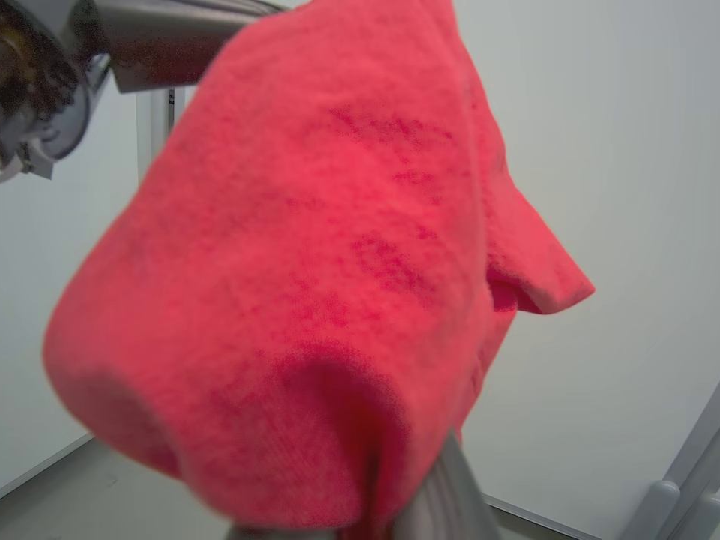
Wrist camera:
[INFO] the spot at pixel x=133, y=127 depth: 56.9 cm
[INFO] the spot at pixel x=4, y=393 depth: 48.5 cm
[INFO] the spot at pixel x=595, y=454 depth: 58.6 cm
[INFO] the spot at pixel x=589, y=250 depth: 52.3 cm
[INFO] the spot at pixel x=535, y=505 depth: 64.2 cm
[INFO] the spot at pixel x=40, y=502 depth: 57.3 cm
[INFO] measured depth of the spot at pixel x=688, y=218: 47.4 cm
[INFO] distance between the spot at pixel x=595, y=454 and the spot at pixel x=535, y=505: 14.7 cm
